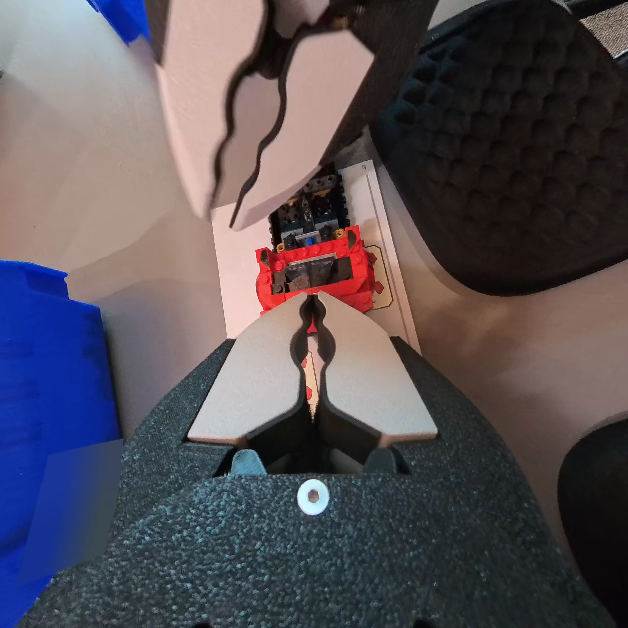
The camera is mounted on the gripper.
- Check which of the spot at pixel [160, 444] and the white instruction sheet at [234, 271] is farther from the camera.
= white instruction sheet at [234, 271]
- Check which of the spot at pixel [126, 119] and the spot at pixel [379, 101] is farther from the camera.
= spot at pixel [126, 119]
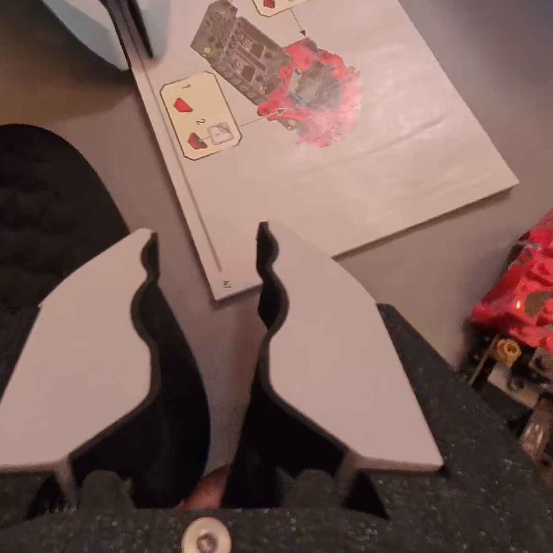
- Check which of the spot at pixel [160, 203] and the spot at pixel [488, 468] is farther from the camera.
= spot at pixel [160, 203]
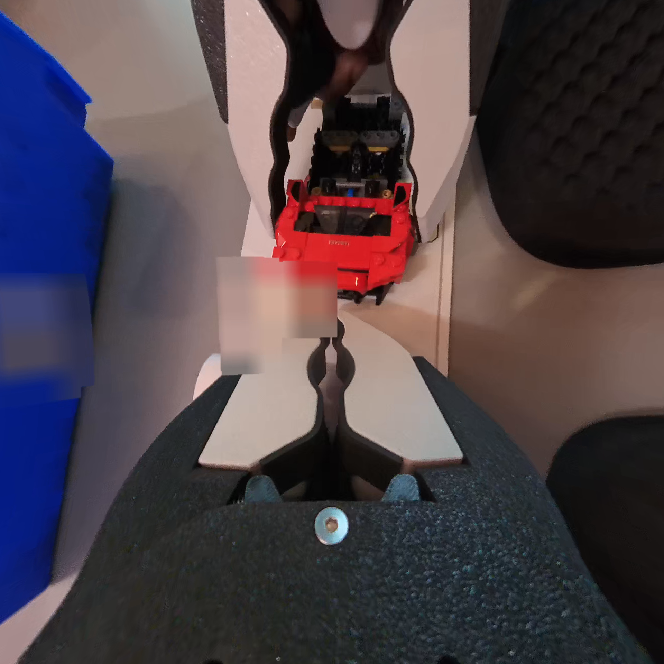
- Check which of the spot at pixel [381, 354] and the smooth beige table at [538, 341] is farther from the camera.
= smooth beige table at [538, 341]
